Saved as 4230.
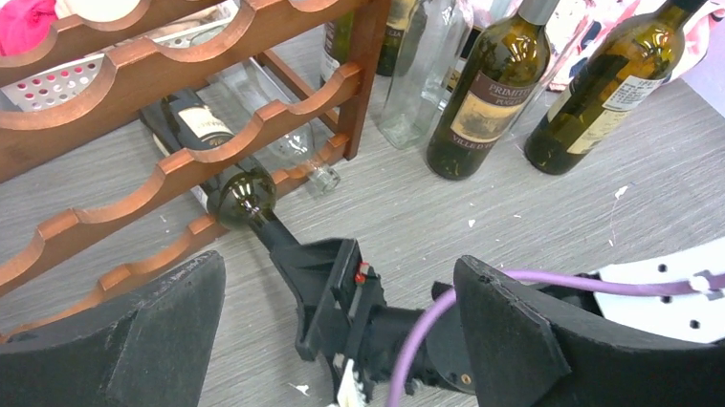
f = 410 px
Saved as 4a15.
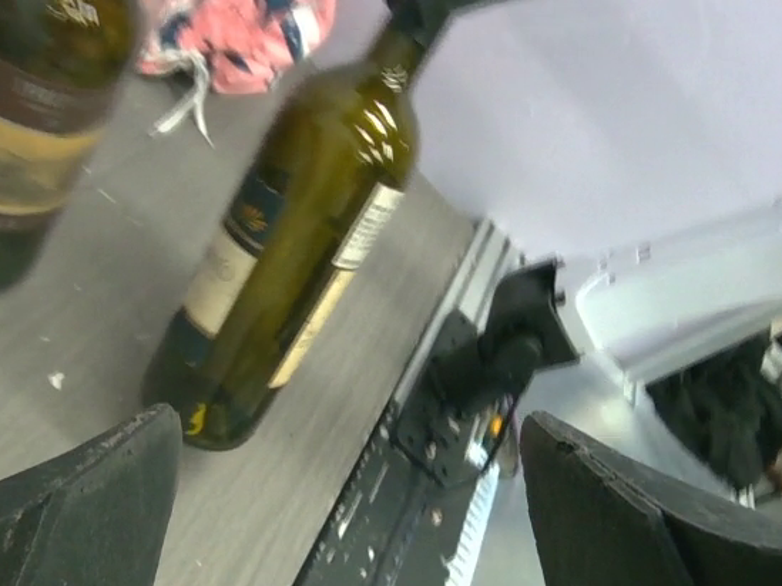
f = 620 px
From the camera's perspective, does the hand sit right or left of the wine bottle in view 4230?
left
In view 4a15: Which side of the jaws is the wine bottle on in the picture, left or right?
left
